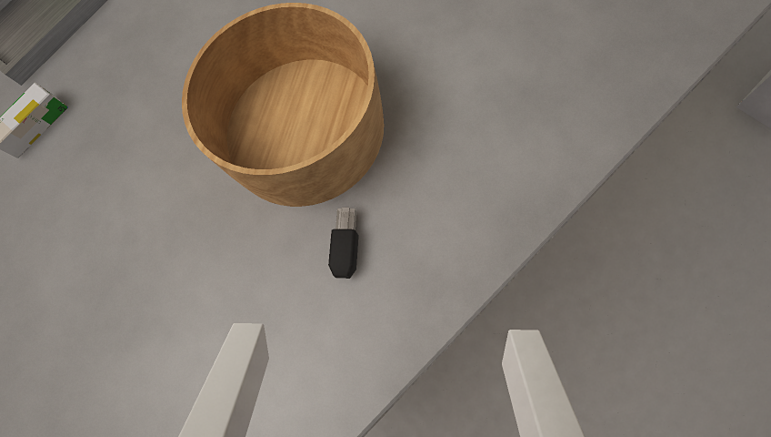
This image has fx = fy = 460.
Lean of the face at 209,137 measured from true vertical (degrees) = 1
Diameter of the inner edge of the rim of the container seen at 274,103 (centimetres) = 11.3
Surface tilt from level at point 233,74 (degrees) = 88
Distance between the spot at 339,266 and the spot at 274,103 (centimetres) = 13.4
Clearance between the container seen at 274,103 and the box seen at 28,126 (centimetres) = 13.9
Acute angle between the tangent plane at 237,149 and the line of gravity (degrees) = 90
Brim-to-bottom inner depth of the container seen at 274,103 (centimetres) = 5.1
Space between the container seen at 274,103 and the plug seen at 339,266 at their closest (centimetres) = 1.2
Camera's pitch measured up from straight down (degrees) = 20
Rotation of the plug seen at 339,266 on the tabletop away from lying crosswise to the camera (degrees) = 87
